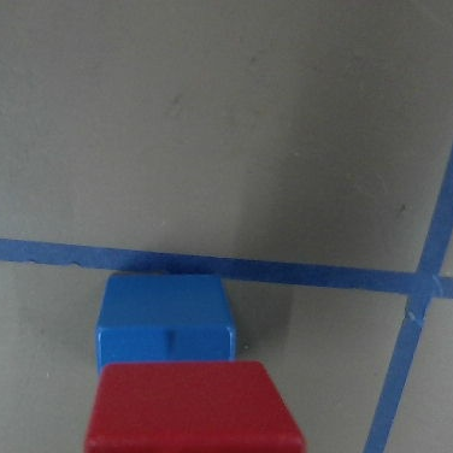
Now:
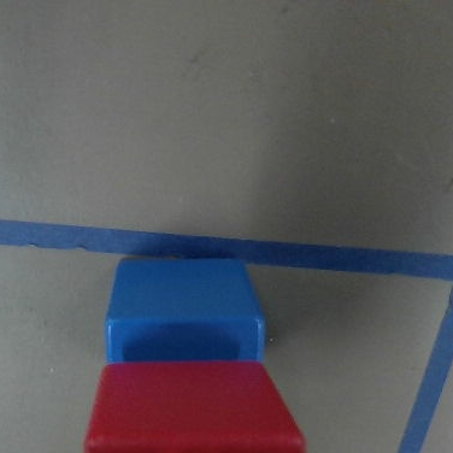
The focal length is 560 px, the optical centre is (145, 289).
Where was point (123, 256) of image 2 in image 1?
[113, 271]
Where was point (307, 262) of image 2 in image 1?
[277, 277]
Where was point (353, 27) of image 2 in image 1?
[313, 74]
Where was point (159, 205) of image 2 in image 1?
[145, 226]
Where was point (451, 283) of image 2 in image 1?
[406, 297]
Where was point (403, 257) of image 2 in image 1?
[362, 273]
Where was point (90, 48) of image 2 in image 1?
[84, 90]
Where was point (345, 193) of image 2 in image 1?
[309, 217]
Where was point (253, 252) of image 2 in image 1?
[229, 269]
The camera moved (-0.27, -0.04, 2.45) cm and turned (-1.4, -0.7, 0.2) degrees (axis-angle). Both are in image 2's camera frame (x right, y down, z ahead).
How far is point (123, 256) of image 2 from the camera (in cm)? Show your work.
Same point in image 1: (113, 271)
Lens distortion: small
Corrected for the turn = (113, 271) rotated by (1.4, 0.7, -0.2) degrees = (120, 257)
Disparity in x = 120 - 123 = -3 px, too small to triangulate
Depth ≈ 21.3 cm
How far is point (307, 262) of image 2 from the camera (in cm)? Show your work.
Same point in image 1: (277, 277)
Lens distortion: small
Corrected for the turn = (277, 277) rotated by (1.4, 0.7, -0.2) degrees = (284, 263)
Disparity in x = 284 - 307 = -23 px
Pixels from centre = 284 - 145 = 139 px
Depth = (focal length · move right - pixels from centre · move ahead) / disparity = (560 · (-0.27) - 139 · 2.45) / (-23) = (-151.2 - 340.55) / (-23) = -491.75 / (-23) = 21.4 cm
